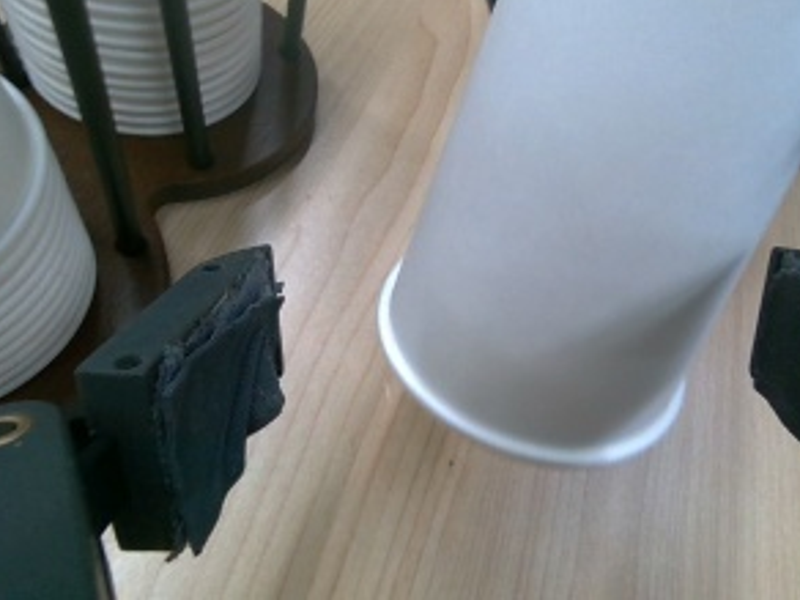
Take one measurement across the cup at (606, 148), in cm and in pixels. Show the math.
Real span ≈ 5.6 cm
Edges: (472, 78), (763, 231)
Span in pixels = √((763 - 472)² + (231 - 78)²) = 329 px
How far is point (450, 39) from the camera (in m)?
0.284
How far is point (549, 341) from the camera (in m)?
0.106
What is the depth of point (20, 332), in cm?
13.6
